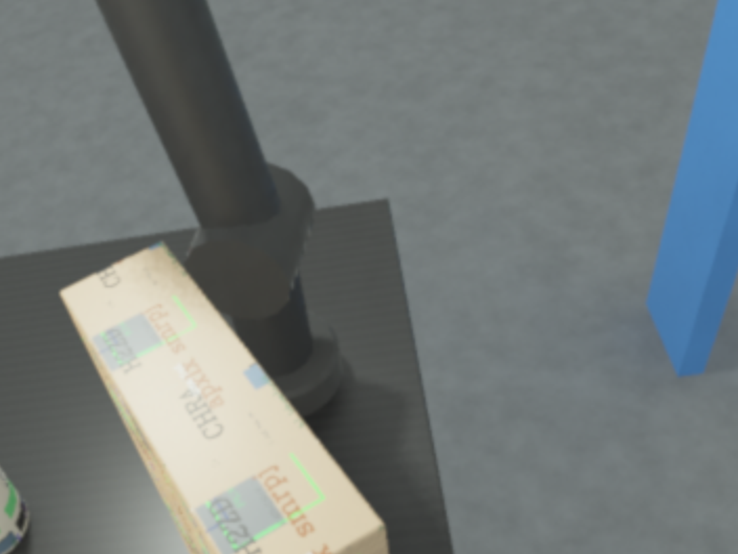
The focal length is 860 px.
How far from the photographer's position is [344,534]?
29.1 cm

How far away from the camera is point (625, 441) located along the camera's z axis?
154.4cm

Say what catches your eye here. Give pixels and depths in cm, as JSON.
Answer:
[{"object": "box", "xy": [258, 517], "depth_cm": 29.8}]

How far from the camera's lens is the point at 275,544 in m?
0.290

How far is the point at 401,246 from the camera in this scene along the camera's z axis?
6.436 ft

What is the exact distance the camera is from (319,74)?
2.510 metres
